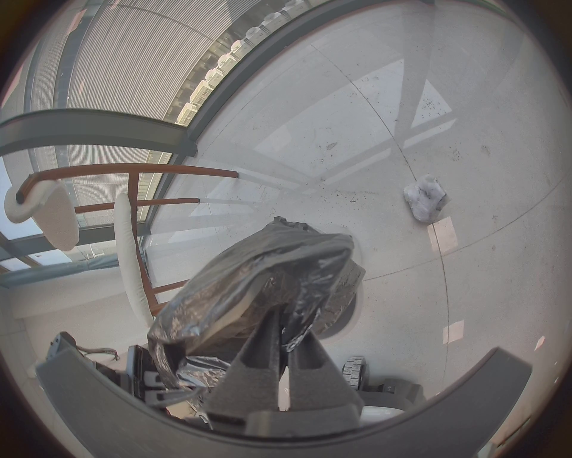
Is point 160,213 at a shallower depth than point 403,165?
No

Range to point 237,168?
Approximately 61.0 cm

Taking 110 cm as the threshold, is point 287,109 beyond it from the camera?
No

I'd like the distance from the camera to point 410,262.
Approximately 33.3 cm

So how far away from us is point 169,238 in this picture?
Approximately 110.0 cm

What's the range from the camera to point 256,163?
Approximately 55.5 cm

